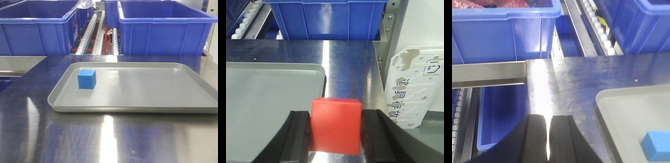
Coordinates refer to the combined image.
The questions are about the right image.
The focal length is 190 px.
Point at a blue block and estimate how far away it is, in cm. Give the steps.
Location: (655, 145)
Edge pixels: (655, 131), (655, 161)
Size in the image = 161 − 131 = 30 px
Physical size ≈ 4.6 cm
Depth = focal length × physical size / size in the image = 190 × 4.6 / 30 = 29.1 cm
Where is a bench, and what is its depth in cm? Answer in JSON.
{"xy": [570, 84], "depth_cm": 43.7}
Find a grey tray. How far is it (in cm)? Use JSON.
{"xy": [608, 111], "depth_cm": 37.9}
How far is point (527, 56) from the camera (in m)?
0.515
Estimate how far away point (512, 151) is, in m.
0.079
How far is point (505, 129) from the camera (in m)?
0.936
